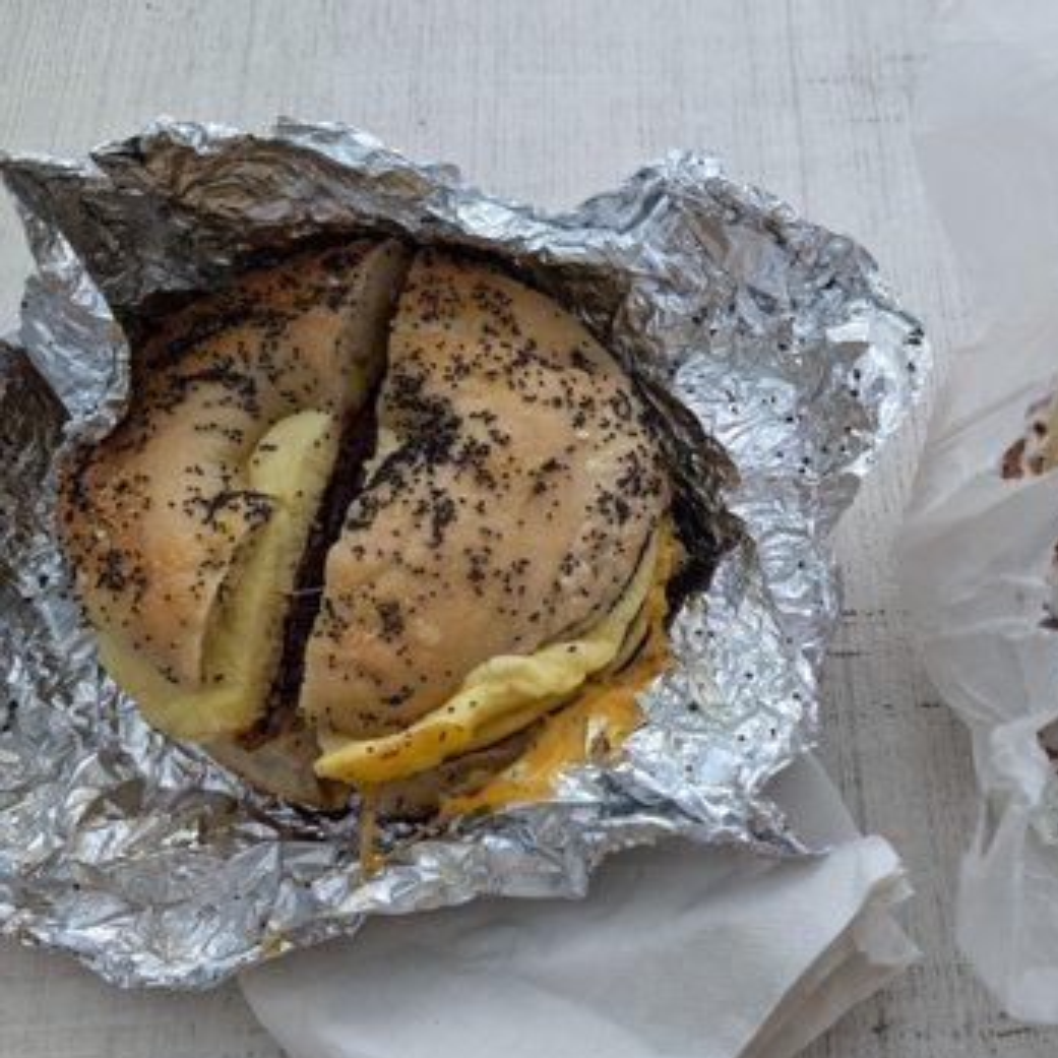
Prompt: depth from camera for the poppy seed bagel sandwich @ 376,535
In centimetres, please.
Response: 48 cm.

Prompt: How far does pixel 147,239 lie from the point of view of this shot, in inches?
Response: 20 in.

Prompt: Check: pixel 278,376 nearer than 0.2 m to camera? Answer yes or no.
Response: No.

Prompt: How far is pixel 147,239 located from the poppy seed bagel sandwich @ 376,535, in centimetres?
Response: 8 cm.

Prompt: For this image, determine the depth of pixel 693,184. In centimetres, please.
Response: 51 cm.

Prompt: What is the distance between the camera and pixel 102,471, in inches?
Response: 19 in.

